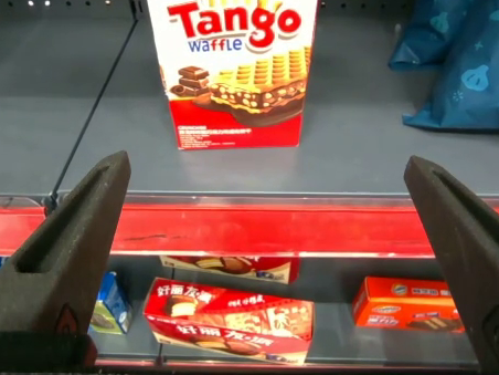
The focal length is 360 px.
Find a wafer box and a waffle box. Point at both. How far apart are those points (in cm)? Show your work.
Wafer box: pixel (396, 302), depth ≈ 50.8 cm
Waffle box: pixel (232, 22), depth ≈ 20.5 cm
Offset across the image ≈ 34.6 cm
Depth offset = 50.8 - 20.5 = 30.3 cm
Straight-line distance = √(offset across the image² + depth offset²) = √(34.6² + 30.3²) = 46.0 cm
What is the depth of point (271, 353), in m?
0.512
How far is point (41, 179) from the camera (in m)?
0.265
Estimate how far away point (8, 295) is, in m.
0.069
